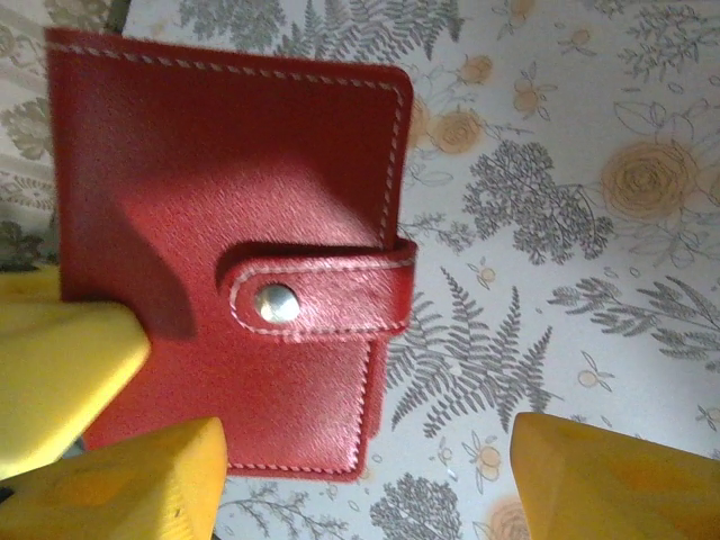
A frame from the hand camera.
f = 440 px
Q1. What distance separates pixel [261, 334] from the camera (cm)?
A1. It's about 10.2 centimeters away.

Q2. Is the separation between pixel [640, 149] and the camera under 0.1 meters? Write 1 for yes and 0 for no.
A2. 0

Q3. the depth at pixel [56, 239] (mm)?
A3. Somewhere near 528 millimeters.

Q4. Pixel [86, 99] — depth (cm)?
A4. I'd say 8.2 centimeters.

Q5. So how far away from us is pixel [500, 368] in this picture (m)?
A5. The camera is 0.241 meters from pixel [500, 368].

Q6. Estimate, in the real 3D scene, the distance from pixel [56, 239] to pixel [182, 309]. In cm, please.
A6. Estimated: 54.2 centimeters.

